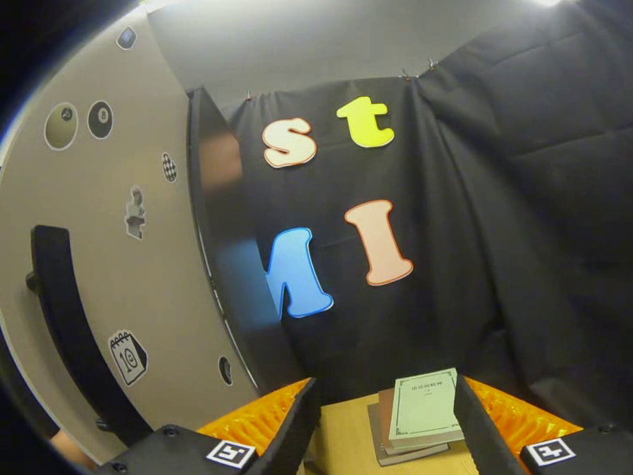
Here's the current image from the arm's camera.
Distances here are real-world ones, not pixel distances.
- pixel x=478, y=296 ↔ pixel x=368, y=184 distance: 54.1 cm
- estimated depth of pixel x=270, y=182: 86.8 cm
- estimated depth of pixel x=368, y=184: 85.4 cm
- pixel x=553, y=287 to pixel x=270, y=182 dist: 94.4 cm
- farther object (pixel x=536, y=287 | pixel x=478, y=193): Pixel x=478, y=193
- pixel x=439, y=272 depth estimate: 78.7 cm
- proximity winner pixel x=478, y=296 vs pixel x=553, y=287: Pixel x=553, y=287
